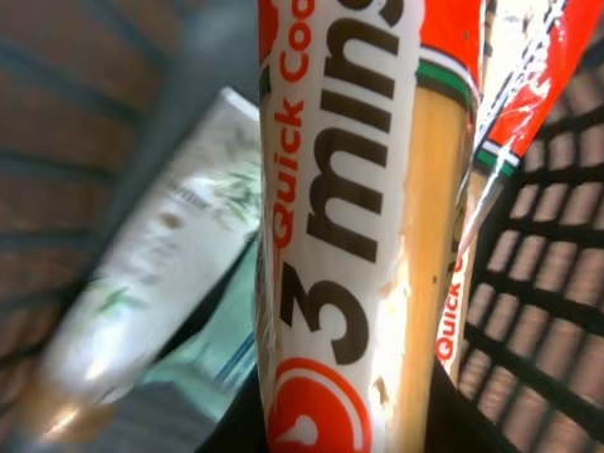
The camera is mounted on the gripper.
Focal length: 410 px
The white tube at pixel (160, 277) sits 8.9 in from the camera.
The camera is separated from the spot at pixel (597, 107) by 7.2 in.
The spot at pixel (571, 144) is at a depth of 8.0 in.
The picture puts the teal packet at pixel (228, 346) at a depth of 9.4 in.
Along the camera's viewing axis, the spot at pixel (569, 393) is 6.4 in out.
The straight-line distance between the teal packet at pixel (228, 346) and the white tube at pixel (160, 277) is 2.2 in.
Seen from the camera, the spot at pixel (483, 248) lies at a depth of 10.0 in.
